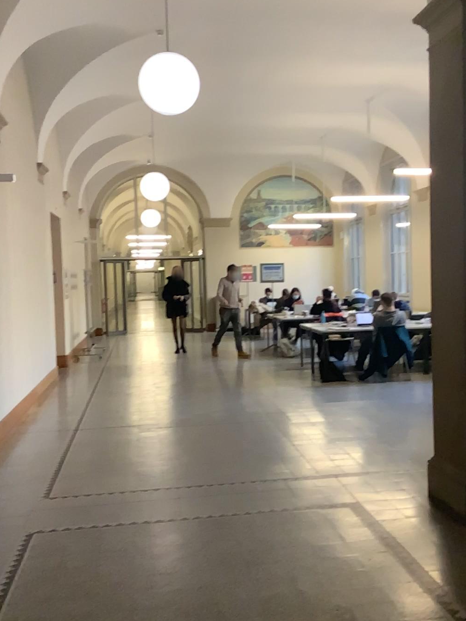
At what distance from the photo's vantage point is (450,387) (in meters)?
4.80

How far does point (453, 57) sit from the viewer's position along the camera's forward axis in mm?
4546

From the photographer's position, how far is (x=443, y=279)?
4.78 meters

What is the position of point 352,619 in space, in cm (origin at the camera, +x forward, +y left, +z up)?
(326, -53, -137)

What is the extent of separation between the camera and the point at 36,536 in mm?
4493

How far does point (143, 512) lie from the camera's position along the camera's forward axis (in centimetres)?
486

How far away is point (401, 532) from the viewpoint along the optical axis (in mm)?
4313

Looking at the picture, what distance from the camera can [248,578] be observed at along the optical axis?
3.77 m

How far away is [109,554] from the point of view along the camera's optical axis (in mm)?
4166

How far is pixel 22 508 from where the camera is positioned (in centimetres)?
502

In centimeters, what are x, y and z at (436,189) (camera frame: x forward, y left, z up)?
(480, -134, 80)
